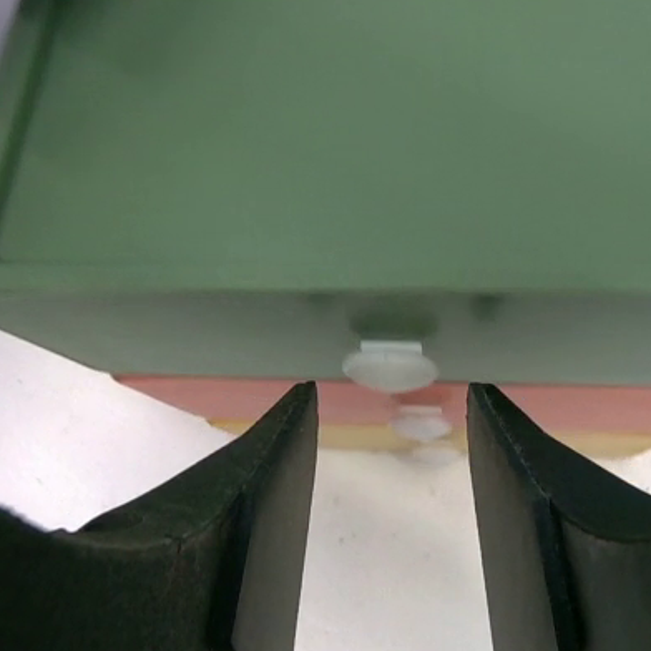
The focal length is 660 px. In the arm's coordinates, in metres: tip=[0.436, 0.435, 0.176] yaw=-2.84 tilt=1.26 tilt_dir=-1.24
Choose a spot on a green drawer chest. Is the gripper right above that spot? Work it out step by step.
Green drawer chest: pixel (542, 137)
Spot straight below the gripper: (389, 404)
Error right in the picture ~ 0.036 m
Error up in the picture ~ 0.041 m
Picture right, in the arm's axes = (cos(yaw), sin(yaw)) = (cos(-2.84), sin(-2.84)) = (-0.955, -0.297)
Picture up, in the arm's axes = (-sin(yaw), cos(yaw)) = (0.297, -0.955)
Move = error right * picture right + error up * picture up = 0.036 * (-0.955, -0.297) + 0.041 * (0.297, -0.955) = (-0.022, -0.050) m
New position = tip + move = (0.436, 0.435) + (-0.022, -0.050) = (0.414, 0.385) m
Length of the move = sqrt((-0.022)**2 + (-0.050)**2) = 0.055 m
Lined up (within 0.02 m)? 0.055 >= 0.02, so no
